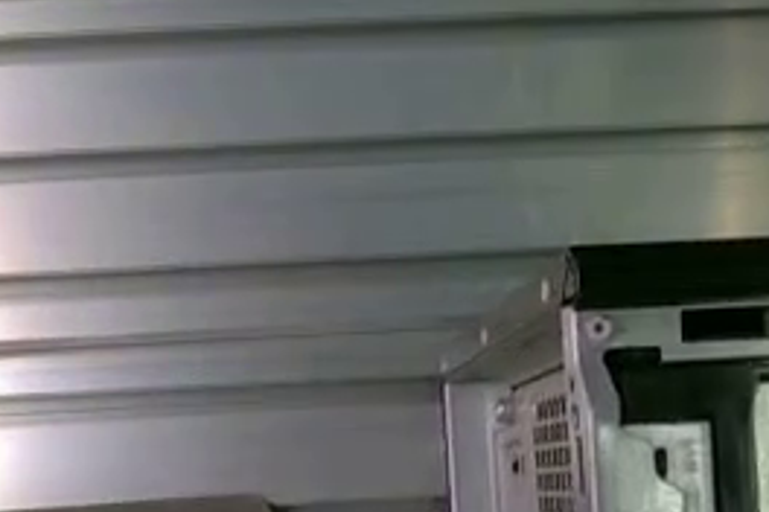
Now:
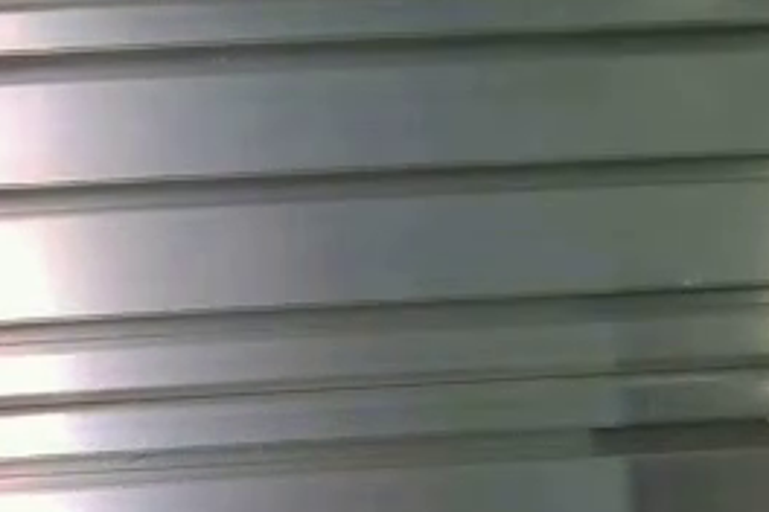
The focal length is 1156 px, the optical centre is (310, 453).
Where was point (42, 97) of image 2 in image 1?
out of view
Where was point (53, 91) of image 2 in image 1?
out of view
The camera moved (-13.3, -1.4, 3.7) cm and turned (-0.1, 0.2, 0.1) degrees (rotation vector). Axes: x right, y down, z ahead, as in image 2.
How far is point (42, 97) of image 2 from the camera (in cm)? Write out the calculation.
Same point in image 1: out of view, so can't triangulate
Depth by eye ≈ 33.7 cm
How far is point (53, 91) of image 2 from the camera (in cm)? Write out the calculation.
Same point in image 1: out of view, so can't triangulate
Depth by eye ≈ 33.7 cm
